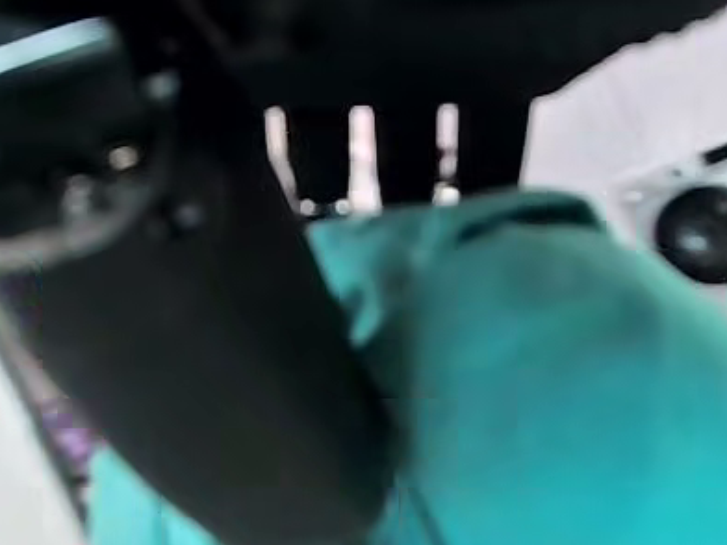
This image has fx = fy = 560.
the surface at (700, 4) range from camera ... 5.8 centimetres
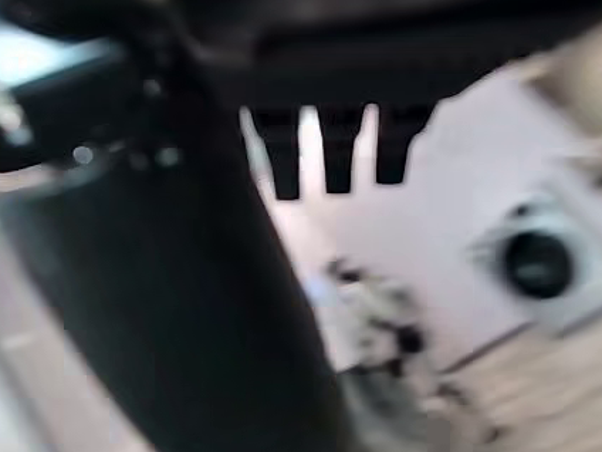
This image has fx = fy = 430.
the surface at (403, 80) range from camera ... 6.4 centimetres
